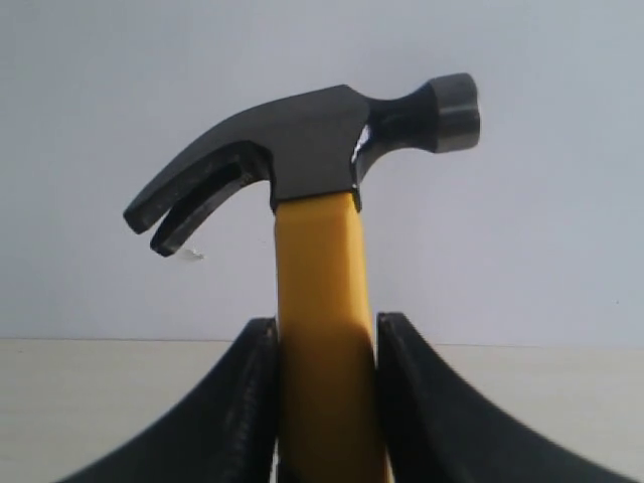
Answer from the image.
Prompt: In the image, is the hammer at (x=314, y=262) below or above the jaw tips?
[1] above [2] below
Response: 1

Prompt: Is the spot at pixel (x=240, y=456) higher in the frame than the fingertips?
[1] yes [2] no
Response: 2

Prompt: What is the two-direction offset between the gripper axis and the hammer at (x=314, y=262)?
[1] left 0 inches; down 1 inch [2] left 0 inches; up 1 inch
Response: 2

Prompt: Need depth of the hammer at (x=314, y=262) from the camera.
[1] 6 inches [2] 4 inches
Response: 2

